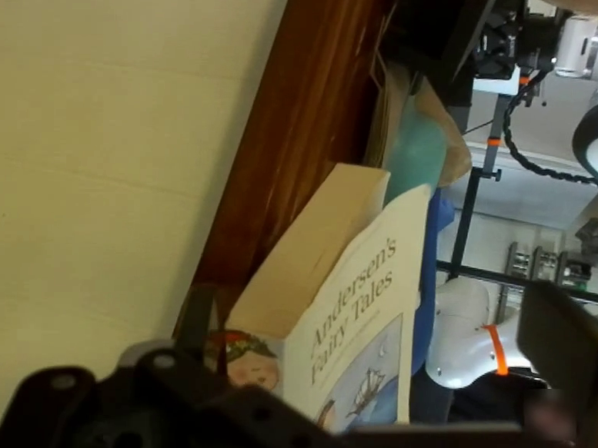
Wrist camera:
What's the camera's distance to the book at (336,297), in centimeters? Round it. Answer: About 23 centimeters
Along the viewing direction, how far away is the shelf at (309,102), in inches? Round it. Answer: About 11 inches
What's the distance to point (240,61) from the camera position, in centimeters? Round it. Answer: About 38 centimeters
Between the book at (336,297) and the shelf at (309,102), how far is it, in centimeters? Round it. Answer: About 10 centimeters
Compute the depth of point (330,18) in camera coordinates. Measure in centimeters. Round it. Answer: About 29 centimeters
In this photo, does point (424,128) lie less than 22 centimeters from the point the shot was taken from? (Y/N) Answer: N
